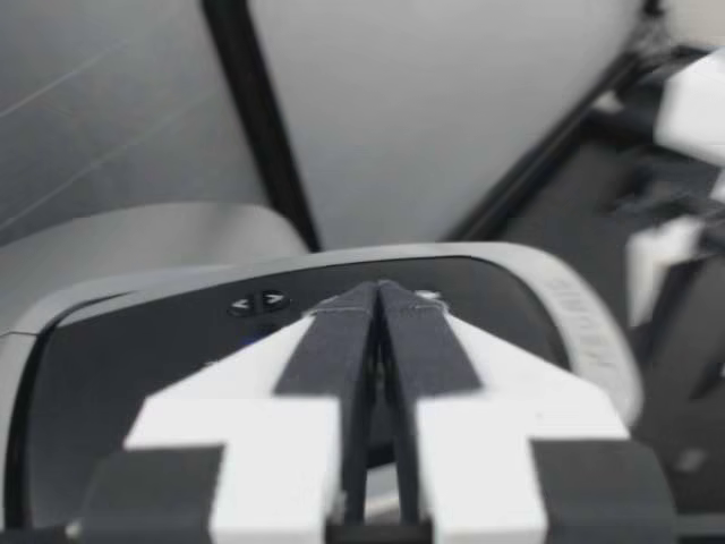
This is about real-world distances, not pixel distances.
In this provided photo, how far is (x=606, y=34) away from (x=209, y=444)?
28.50 inches

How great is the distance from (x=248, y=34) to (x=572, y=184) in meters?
0.35

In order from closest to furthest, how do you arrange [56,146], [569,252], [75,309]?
1. [75,309]
2. [56,146]
3. [569,252]

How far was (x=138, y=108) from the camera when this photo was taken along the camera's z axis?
373 millimetres

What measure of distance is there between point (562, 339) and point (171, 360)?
0.13 metres

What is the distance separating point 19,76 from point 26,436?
173 mm

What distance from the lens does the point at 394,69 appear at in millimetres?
497

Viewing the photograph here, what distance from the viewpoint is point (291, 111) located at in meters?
0.44

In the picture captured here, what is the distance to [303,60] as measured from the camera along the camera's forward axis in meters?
0.43

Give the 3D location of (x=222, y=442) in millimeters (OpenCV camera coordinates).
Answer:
(-14, 15, 61)

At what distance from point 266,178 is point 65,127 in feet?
0.45

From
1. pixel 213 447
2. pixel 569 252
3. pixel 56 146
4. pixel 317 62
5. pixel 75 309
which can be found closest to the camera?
pixel 213 447

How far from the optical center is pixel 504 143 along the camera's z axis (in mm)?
656

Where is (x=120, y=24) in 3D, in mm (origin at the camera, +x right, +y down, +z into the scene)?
(-127, -117, 347)

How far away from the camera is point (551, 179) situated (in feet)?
2.18

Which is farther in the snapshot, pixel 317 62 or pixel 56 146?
pixel 317 62

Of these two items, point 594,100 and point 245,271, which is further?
point 594,100

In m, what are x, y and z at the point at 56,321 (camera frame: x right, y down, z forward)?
(-0.121, 0.020, 0.265)

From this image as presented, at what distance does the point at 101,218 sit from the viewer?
1.062 feet

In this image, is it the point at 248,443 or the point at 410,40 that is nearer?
the point at 248,443

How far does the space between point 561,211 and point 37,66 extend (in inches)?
16.99

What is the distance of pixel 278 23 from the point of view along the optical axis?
405 millimetres

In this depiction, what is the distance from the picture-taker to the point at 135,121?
375mm
